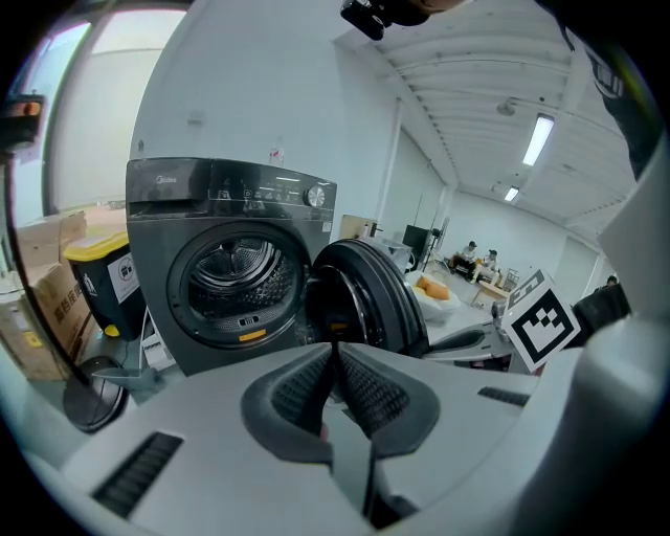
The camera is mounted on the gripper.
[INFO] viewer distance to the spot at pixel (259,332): 59.6 cm.
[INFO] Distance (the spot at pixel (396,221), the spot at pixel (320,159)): 209.9 cm.
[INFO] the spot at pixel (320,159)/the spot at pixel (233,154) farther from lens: The spot at pixel (320,159).
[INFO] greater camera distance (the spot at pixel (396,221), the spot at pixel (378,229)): The spot at pixel (396,221).
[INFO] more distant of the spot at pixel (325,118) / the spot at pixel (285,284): The spot at pixel (325,118).
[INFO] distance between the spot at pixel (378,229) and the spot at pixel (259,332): 182.9 cm.
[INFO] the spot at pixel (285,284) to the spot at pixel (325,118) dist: 149.3 cm.
